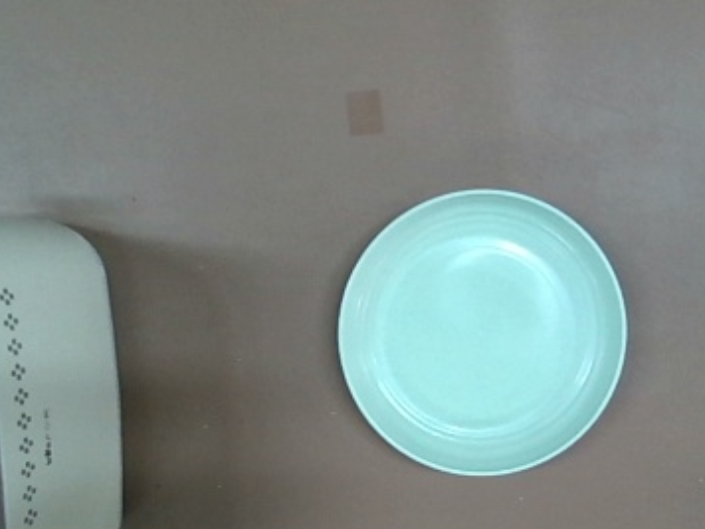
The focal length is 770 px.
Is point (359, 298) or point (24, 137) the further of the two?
point (24, 137)

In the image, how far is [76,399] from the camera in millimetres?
483

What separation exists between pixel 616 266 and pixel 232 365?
11.24 inches

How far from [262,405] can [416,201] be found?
18.4 centimetres

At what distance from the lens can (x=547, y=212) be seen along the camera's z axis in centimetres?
51.8

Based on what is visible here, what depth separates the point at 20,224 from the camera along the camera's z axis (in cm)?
48.6

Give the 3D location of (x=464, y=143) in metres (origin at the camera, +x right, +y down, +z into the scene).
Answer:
(0.080, -0.084, 0.546)

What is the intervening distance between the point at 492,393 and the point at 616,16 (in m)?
0.278

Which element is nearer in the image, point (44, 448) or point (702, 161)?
point (44, 448)

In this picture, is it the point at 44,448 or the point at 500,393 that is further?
the point at 500,393

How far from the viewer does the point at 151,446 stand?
0.566 meters

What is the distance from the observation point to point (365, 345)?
538 millimetres

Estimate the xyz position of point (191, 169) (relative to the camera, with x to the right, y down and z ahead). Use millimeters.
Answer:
(-111, -65, 562)

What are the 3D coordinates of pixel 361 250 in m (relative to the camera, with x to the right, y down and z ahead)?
(0.008, -0.009, 0.553)

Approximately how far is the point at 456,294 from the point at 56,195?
0.289m

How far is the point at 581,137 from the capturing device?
53.9 cm

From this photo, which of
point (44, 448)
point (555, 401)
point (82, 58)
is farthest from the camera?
point (82, 58)

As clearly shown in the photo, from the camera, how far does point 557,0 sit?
1.771ft

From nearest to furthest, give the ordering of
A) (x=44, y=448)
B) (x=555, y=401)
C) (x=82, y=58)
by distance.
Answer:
(x=44, y=448) < (x=555, y=401) < (x=82, y=58)

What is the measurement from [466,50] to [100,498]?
39.0 centimetres

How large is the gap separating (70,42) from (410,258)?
0.277 meters

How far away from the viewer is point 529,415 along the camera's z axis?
53.4 centimetres

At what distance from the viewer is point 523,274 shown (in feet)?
1.752
